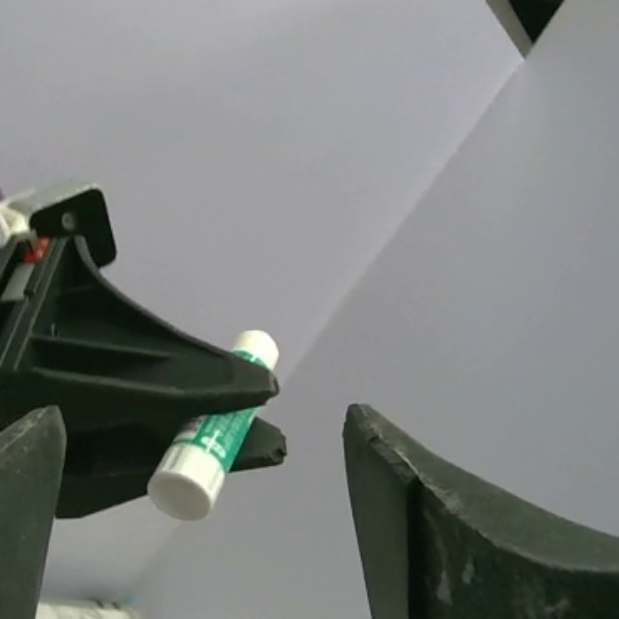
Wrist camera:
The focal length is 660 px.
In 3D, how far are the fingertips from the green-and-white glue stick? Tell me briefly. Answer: About 39 mm straight-line.
